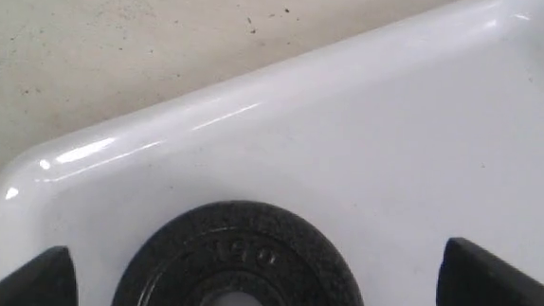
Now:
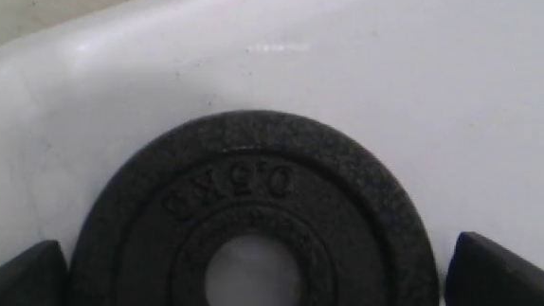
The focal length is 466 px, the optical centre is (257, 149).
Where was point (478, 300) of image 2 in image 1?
on the gripper
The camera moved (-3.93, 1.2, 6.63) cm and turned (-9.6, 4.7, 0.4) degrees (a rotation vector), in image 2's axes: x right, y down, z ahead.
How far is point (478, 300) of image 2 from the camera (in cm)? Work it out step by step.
In image 1: it moves with the camera, so can't triangulate
Estimated depth ≈ 10.6 cm
